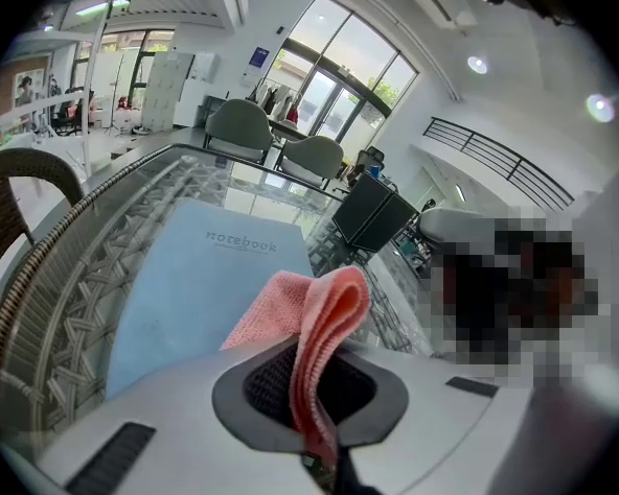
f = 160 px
What's the distance to the surface at (x=384, y=259) from the camera position, in mm? Answer: 350 mm
The surface at (x=399, y=214) is how far from the surface at (x=300, y=125), in mm? Answer: 4905 mm
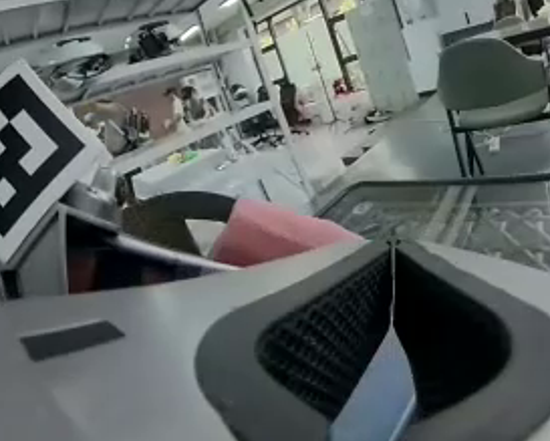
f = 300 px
What's the distance to the surface at (x=436, y=33) from the camera position, in mm? Answer: 3263 mm
The surface at (x=313, y=59) is how far from the surface at (x=397, y=361), in mm? Answer: 5780 mm
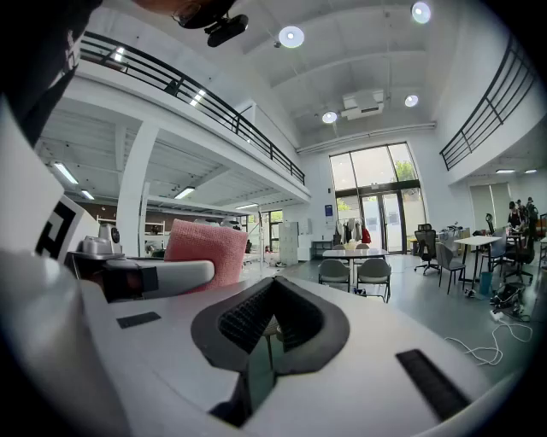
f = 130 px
What's the distance to the surface at (x=302, y=175) from the camera position, in mm? Answer: 5817 mm
The surface at (x=253, y=107) is how far from the surface at (x=249, y=192), in mm? Answer: 2929 mm
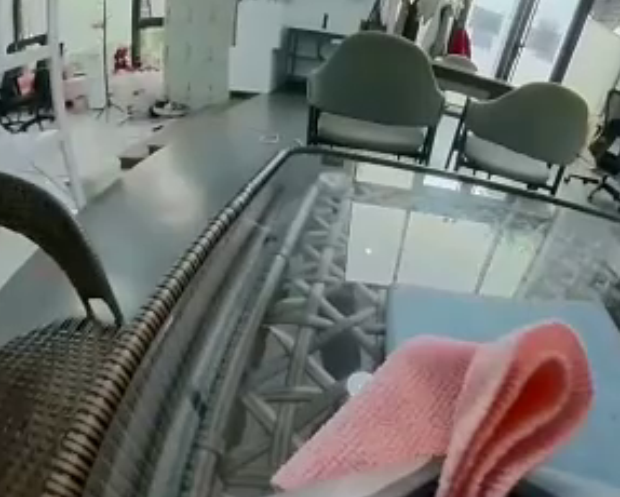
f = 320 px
What's the distance to the surface at (x=586, y=7) from the camera position, in mm? Answer: 2873 mm
The surface at (x=359, y=215) is how far from the surface at (x=232, y=152), in mm? Answer: 2313 mm
